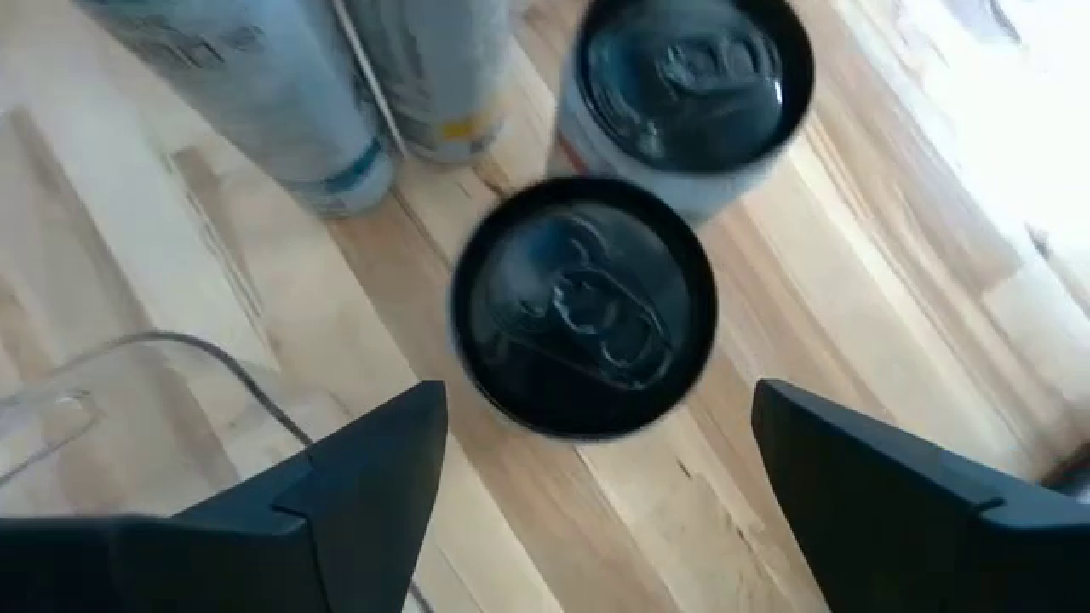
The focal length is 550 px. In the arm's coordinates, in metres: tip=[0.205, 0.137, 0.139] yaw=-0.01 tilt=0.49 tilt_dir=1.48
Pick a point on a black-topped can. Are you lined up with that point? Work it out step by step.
Black-topped can: at (585, 288)
Going straight down, the gripper lands at: (600, 398)
Error right in the image ≈ -0.004 m
Error up in the image ≈ 0.024 m
Image right, in the arm's axes = (cos(yaw), sin(yaw)) = (cos(-0.01), sin(-0.01)) = (1.000, -0.010)
Image up, in the arm's axes = (-sin(yaw), cos(yaw)) = (0.010, 1.000)
Move = error right × image right + error up × image up = -0.004 × (1.000, -0.010) + 0.024 × (0.010, 1.000) = (-0.004, 0.024) m
Goal = tip + move = (0.205, 0.137) + (-0.004, 0.024) = (0.201, 0.161) m
Length of the move = √((-0.004)² + 0.024²) = 0.024 m
Lined up (within 0.02 m)? 0.024 ≥ 0.02, so no
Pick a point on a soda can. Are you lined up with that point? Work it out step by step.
Soda can: at (687, 92)
Going straight down, the gripper lands at: (600, 398)
Error right in the image ≈ 0.019 m
Error up in the image ≈ 0.068 m
Image right, in the arm's axes = (cos(yaw), sin(yaw)) = (cos(-0.01), sin(-0.01)) = (1.000, -0.010)
Image up, in the arm's axes = (-sin(yaw), cos(yaw)) = (0.010, 1.000)
Move = error right × image right + error up × image up = 0.019 × (1.000, -0.010) + 0.068 × (0.010, 1.000) = (0.020, 0.068) m
Goal = tip + move = (0.205, 0.137) + (0.020, 0.068) = (0.225, 0.205) m
Length of the move = √(0.020² + 0.068²) = 0.071 m
Lined up (within 0.02 m)? 0.071 ≥ 0.02, so no
